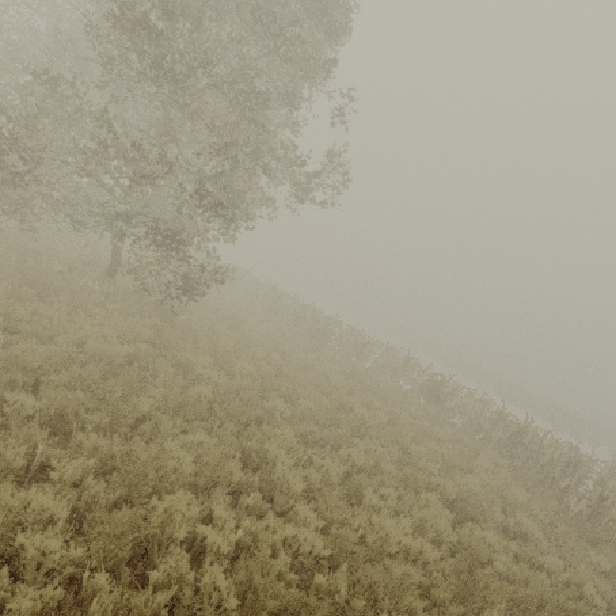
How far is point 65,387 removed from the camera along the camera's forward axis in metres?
7.17

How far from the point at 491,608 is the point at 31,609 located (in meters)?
5.53

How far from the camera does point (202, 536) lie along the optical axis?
16.3 feet

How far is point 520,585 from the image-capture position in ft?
21.2

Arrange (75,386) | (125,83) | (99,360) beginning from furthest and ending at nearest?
(125,83) → (99,360) → (75,386)

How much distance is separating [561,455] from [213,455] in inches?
469

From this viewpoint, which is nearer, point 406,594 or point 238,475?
point 406,594

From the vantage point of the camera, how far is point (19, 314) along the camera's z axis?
892 cm

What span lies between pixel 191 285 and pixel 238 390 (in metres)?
3.64

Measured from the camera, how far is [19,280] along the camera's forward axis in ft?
36.2

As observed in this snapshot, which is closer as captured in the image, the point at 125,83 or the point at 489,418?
the point at 125,83

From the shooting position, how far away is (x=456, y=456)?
1103 cm

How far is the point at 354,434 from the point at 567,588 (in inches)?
215

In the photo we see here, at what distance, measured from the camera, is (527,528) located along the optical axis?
8663 millimetres

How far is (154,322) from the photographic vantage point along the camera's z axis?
472 inches

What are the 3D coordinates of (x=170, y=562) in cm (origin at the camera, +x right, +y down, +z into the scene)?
(-137, 258, 431)

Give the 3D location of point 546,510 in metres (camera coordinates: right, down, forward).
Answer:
(6.72, 5.74, 11.22)

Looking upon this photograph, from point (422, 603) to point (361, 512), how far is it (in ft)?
5.83

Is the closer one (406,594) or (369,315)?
(406,594)

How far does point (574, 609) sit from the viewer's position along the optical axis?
5.87m

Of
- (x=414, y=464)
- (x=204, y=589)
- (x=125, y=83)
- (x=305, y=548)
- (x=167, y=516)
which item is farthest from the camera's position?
(x=125, y=83)

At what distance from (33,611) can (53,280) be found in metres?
9.95

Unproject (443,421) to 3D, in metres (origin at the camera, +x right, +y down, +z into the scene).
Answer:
(5.23, 4.42, 15.98)
